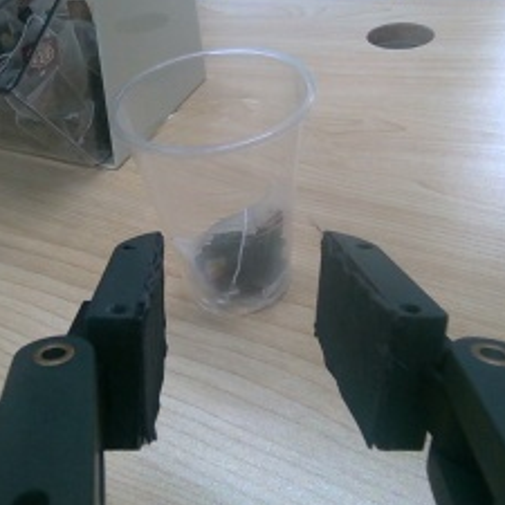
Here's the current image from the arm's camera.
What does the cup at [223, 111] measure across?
roughly 54 millimetres
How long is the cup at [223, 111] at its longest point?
roughly 93 millimetres
